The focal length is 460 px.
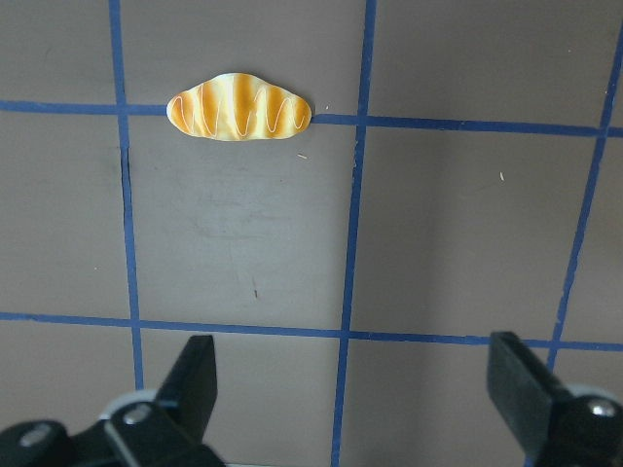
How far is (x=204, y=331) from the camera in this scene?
0.521 meters

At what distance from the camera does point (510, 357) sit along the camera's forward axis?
0.416 feet

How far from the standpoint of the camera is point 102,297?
51.2cm

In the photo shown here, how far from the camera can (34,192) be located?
0.477 m

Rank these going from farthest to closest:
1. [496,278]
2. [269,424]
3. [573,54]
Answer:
1. [269,424]
2. [496,278]
3. [573,54]

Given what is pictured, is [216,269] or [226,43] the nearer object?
[226,43]

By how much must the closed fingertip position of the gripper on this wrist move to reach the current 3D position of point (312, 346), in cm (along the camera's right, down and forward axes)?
(-1.9, 9.3, 36.5)

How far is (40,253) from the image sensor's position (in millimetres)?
497

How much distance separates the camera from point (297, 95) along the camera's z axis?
443mm

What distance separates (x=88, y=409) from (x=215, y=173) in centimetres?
33.9

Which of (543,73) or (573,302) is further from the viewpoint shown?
(573,302)

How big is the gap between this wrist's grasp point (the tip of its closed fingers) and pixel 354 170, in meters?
0.322

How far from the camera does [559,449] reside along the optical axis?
0.080 m

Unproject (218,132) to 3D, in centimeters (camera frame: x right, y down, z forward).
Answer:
(-9.5, -9.3, 42.7)

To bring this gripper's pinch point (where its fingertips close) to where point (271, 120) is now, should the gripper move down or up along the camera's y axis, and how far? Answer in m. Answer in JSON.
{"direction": "up", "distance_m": 0.143}

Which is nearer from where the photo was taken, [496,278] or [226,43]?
[226,43]

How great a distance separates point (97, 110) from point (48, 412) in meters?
0.376

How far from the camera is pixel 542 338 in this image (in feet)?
1.684

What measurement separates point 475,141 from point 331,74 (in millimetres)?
157

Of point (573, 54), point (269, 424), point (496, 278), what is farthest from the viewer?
point (269, 424)

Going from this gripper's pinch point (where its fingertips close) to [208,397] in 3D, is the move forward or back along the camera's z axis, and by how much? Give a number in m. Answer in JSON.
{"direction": "back", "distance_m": 0.026}

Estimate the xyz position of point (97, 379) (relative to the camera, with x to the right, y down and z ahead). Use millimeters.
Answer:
(-264, 177, 542)

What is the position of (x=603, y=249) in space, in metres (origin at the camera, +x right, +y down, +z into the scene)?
(0.301, 0.019, 0.482)

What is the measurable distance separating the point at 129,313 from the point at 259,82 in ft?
0.974

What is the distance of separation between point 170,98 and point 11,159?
7.16 inches

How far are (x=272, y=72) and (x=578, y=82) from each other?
11.56 inches

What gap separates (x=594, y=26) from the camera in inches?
16.53
